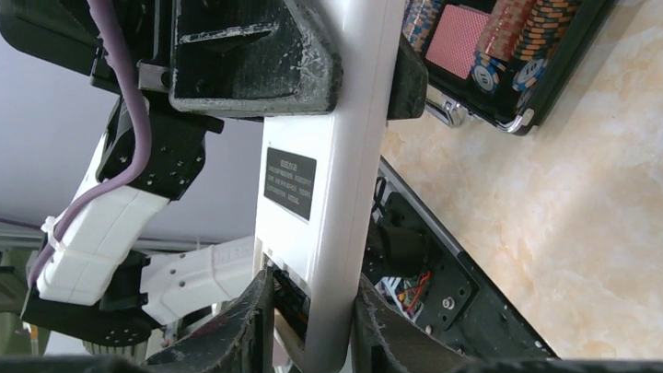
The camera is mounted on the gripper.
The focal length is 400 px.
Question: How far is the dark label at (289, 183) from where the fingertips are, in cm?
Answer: 4.3

